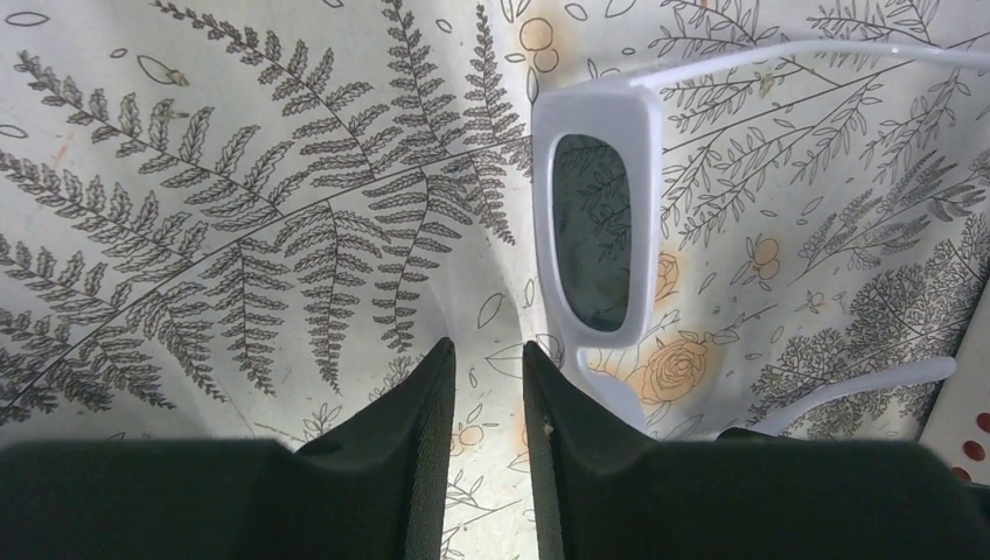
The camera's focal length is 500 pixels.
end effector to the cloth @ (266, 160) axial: 0.018 metres.
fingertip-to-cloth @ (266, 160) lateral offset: 0.053 metres to the left.
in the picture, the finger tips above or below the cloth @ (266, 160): Below.
